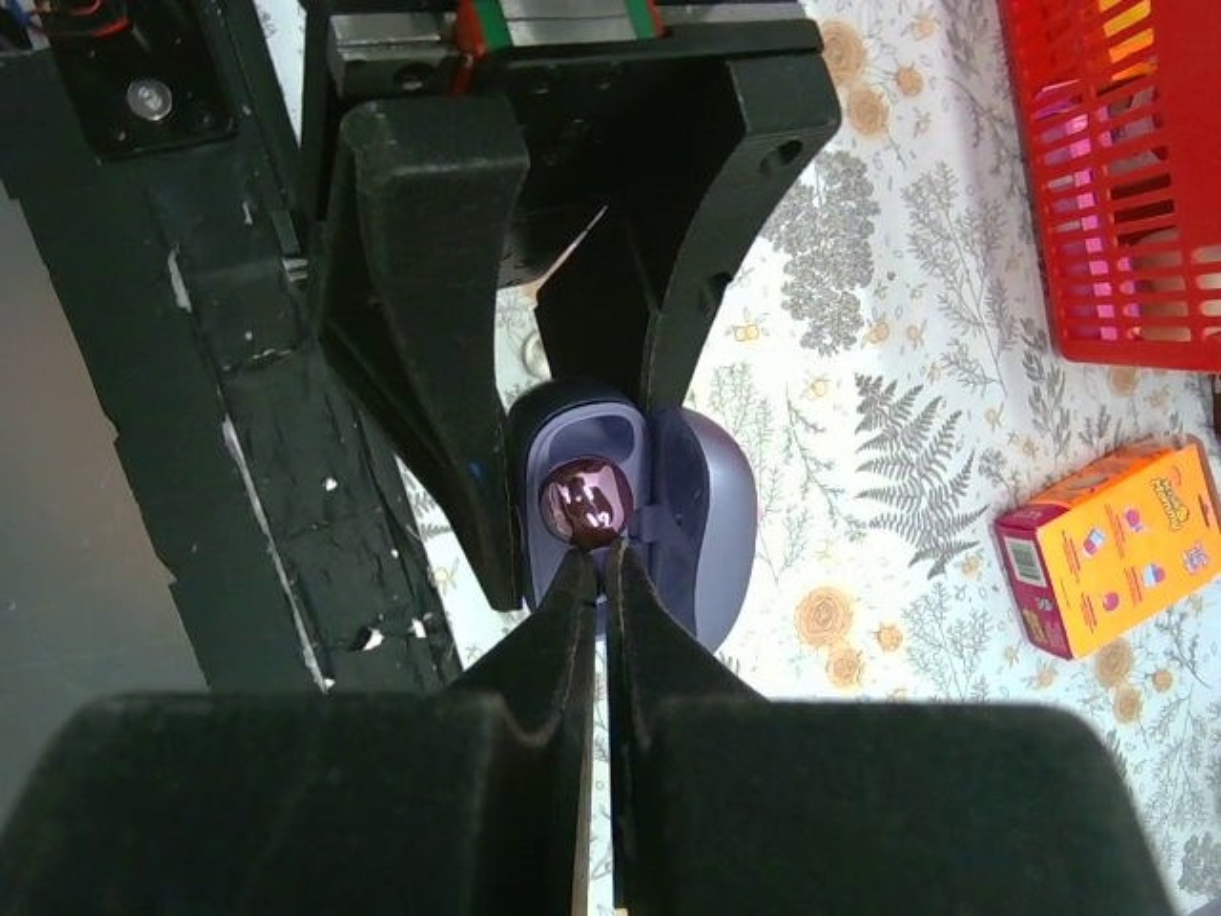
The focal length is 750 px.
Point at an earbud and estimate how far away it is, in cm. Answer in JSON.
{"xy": [586, 500], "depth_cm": 14.0}
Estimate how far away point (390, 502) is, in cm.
43.1
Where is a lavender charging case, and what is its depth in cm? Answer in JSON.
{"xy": [693, 525], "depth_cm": 14.8}
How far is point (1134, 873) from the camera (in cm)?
3.0
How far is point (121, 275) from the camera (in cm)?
37.9
